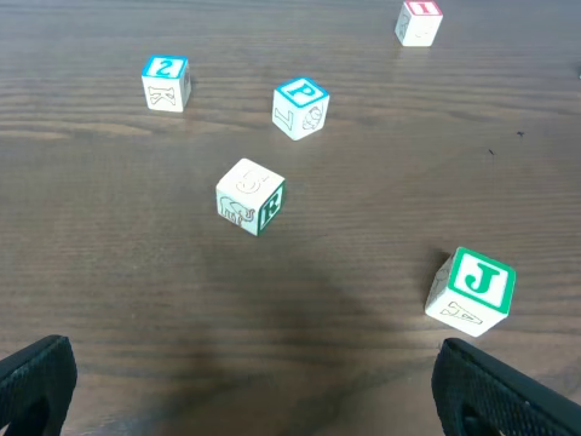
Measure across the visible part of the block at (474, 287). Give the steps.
Actual size ≈ 4.0 cm
Edges: (457, 328), (487, 258)
Size in pixels = √((487 - 457)² + (328 - 258)²) = 76 px
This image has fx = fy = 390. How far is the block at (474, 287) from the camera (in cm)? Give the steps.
Distance from the camera = focal length × actual size / size in pixels = 390 × 4.0 / 76 = 20.5 cm
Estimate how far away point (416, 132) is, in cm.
30.6
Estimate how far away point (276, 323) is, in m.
0.212
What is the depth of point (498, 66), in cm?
36.4
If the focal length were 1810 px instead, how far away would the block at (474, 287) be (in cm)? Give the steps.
Distance from the camera = focal length × actual size / size in pixels = 1810 × 4.0 / 76 = 95.3 cm
